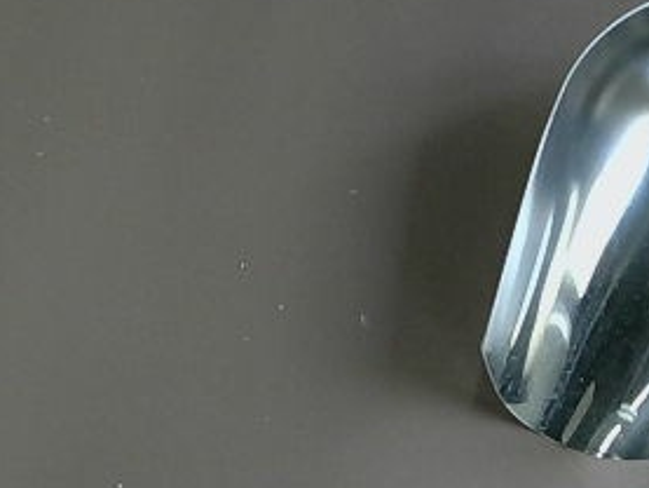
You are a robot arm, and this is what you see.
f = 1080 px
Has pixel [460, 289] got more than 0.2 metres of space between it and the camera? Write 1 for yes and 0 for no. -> 1
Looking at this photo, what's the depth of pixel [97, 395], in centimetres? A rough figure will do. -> 35 centimetres
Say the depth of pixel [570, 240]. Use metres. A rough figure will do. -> 0.33 metres
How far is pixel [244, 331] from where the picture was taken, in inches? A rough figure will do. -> 14 inches
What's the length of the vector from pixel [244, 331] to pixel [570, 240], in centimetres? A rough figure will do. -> 11 centimetres
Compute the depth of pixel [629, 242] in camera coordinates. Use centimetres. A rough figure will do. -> 33 centimetres
